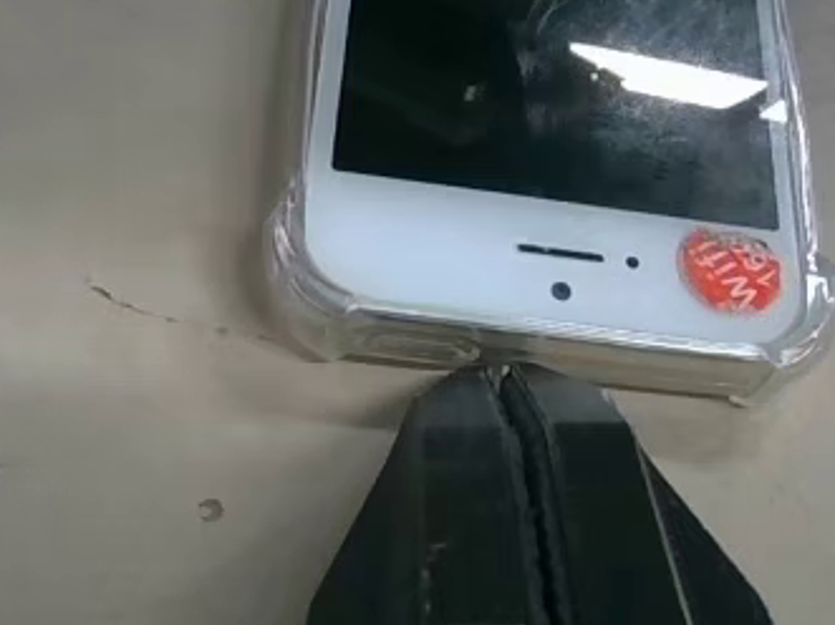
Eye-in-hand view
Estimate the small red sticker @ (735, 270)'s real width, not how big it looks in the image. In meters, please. roughly 0.012 m
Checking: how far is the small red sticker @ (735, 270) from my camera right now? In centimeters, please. roughly 10.7 cm
